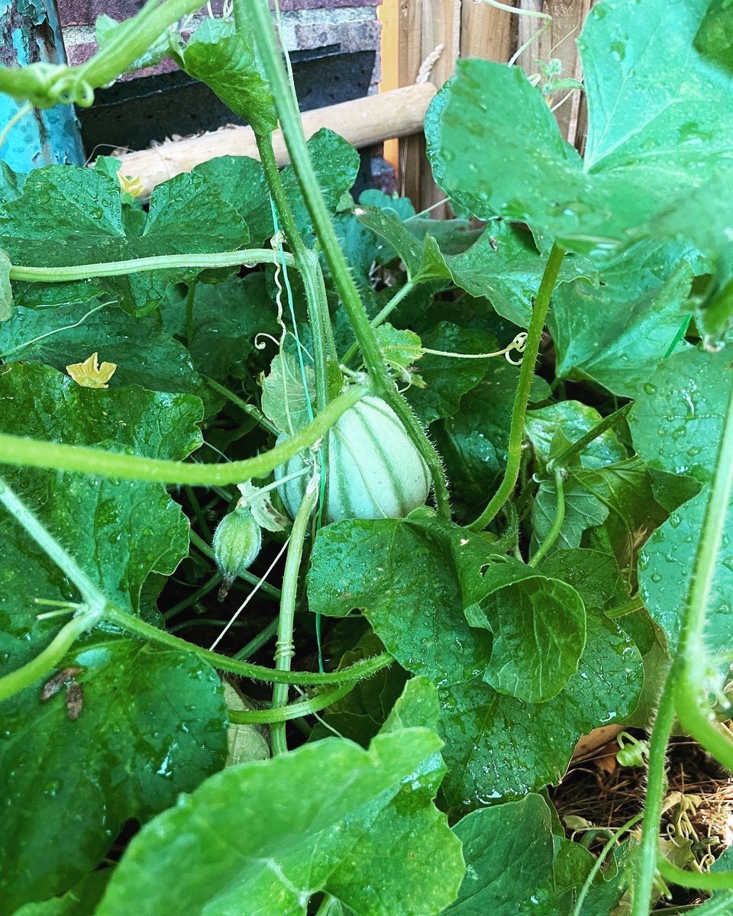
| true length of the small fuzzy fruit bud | 2.3 inches |
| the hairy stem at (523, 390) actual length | 6.9 inches |
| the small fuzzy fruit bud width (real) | 1.1 inches |
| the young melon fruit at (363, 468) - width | 3.8 inches |
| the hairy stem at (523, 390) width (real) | 0.3 inches |
